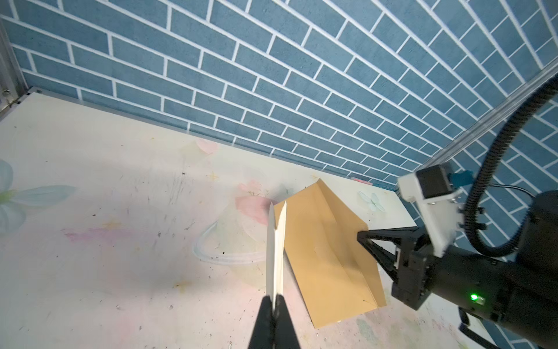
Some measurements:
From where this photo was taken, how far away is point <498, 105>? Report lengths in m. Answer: about 0.626 meters
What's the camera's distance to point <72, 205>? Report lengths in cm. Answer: about 28.8 centimeters
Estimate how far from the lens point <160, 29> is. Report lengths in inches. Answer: about 14.3 inches
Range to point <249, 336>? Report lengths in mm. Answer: about 290 millimeters
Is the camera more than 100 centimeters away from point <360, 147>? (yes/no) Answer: no
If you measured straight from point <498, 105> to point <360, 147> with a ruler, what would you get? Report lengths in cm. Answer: about 43.8 centimeters
